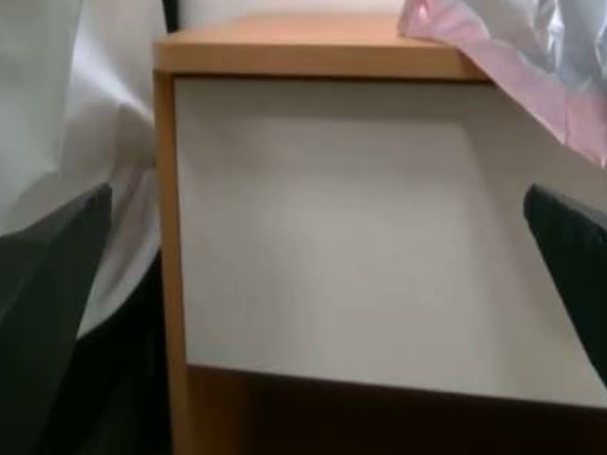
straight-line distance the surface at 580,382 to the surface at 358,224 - 15.1 cm
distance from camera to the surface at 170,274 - 32.3 cm
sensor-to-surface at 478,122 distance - 27.6 cm
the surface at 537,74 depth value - 22.4 cm
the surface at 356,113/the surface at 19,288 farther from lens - the surface at 356,113
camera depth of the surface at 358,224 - 30.0 cm
